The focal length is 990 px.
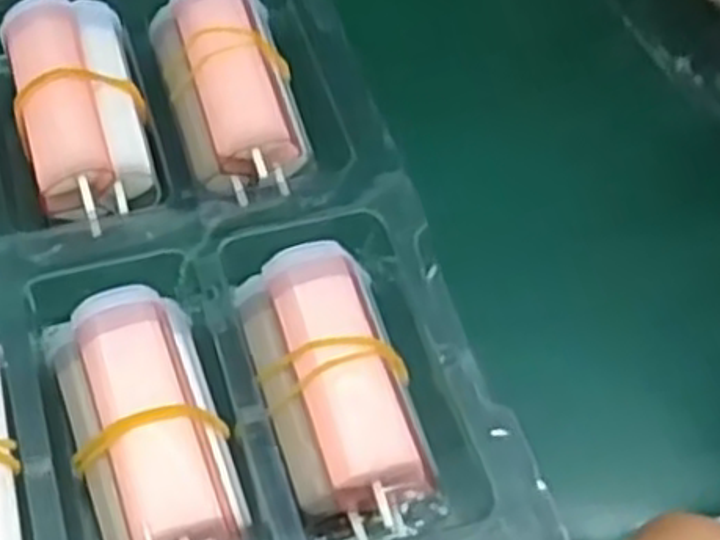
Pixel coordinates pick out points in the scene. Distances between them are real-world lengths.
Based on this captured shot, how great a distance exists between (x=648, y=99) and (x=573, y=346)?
3.73 inches

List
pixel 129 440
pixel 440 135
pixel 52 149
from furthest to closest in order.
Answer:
pixel 440 135, pixel 52 149, pixel 129 440

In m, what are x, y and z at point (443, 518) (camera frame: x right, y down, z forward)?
(0.019, 0.062, 0.264)

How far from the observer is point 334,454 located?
9.33 inches

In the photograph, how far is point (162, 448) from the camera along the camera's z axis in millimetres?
228

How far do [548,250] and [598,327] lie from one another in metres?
0.032

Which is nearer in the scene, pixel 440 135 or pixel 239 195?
pixel 239 195

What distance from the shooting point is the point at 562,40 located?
374 mm

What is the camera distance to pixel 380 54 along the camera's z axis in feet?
1.363

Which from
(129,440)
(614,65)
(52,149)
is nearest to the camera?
(129,440)

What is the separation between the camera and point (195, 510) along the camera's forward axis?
223mm

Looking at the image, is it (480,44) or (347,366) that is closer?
(347,366)

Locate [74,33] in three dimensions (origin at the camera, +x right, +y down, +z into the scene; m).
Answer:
(-0.083, -0.069, 0.277)

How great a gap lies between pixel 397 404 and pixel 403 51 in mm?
207

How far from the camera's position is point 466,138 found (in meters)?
0.403

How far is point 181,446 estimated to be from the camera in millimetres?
229

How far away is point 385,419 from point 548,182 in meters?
0.174

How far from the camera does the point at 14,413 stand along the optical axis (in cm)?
23.0

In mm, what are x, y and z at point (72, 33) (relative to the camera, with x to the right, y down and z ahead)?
(-83, -69, 276)

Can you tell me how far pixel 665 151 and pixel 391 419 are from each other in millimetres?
164

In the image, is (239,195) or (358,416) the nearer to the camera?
(358,416)

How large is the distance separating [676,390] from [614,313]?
3.2 centimetres

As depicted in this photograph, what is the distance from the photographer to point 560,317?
0.394m
